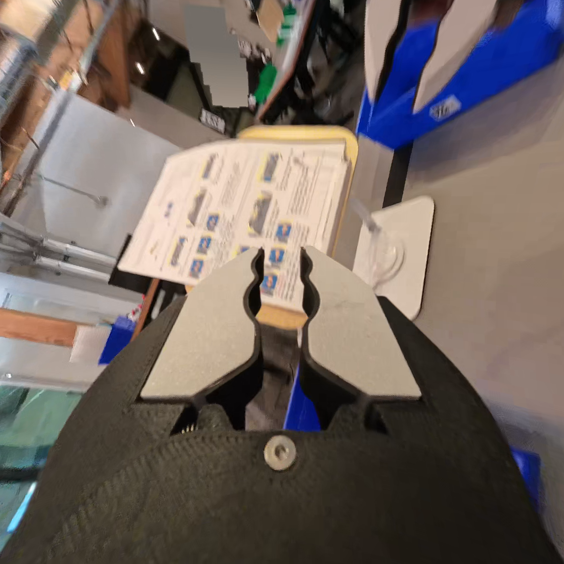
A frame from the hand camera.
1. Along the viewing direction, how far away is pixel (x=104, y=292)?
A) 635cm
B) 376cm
B
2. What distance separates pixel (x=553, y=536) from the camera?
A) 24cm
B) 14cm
A
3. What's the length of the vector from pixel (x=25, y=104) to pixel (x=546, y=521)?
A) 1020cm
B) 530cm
B
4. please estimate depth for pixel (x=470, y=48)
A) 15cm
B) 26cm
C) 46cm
A
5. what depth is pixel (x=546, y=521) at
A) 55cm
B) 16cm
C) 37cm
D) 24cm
D
